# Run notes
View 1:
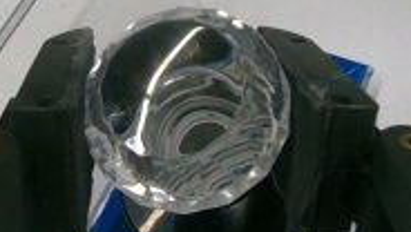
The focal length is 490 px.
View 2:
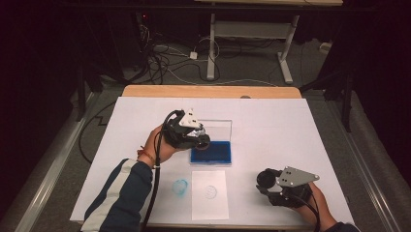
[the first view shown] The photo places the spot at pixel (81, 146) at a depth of 0.09 metres.
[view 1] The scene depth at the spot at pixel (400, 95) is 0.24 metres.
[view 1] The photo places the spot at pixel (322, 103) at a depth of 0.08 metres.
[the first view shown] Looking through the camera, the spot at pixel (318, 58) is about 0.10 metres away.
